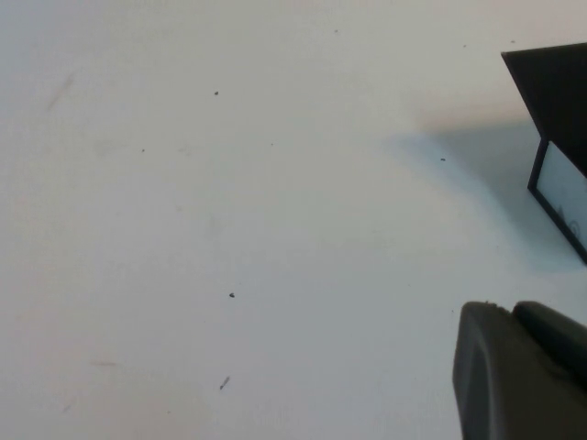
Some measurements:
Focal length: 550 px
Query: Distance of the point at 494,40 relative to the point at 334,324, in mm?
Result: Just about 358 millimetres.
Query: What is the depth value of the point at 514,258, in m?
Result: 0.320 metres.
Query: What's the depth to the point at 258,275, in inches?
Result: Depth: 13.0 inches.
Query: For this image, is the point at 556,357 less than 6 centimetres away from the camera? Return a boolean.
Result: false
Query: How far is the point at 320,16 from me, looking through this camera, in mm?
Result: About 602 millimetres from the camera.
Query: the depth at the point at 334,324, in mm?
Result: About 298 millimetres from the camera.
